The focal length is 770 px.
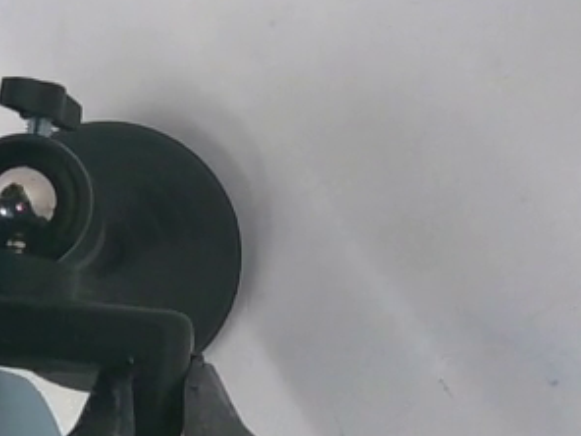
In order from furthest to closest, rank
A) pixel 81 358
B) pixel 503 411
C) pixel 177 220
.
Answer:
1. pixel 177 220
2. pixel 503 411
3. pixel 81 358

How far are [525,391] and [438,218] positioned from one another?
0.238 ft

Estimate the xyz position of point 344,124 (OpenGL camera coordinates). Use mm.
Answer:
(21, 38, -329)

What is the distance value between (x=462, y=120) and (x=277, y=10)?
0.094 metres

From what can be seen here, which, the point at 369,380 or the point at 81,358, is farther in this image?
the point at 369,380

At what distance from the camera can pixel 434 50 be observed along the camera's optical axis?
0.329 m

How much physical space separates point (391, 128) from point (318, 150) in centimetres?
3.0

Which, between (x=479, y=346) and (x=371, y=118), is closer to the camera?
(x=479, y=346)

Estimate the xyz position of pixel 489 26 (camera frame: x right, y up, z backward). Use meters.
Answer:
(0.077, 0.075, -0.327)

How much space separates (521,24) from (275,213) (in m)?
0.120

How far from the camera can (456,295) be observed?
1.000ft

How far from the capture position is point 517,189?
1.016 feet

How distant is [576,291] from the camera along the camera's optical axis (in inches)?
11.70

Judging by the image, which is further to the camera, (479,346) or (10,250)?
(479,346)

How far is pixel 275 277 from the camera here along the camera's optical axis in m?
0.320

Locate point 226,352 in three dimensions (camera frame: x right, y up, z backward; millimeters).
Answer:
(-27, -56, -316)

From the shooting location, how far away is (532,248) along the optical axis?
304 mm

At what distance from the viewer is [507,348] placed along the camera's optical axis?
0.297 metres

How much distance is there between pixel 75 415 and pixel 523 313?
18.7 cm

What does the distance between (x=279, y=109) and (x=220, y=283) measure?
79mm

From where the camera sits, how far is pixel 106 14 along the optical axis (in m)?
0.364

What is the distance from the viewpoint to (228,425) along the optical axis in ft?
0.351

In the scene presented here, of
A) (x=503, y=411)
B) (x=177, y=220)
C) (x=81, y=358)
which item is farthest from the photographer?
(x=177, y=220)
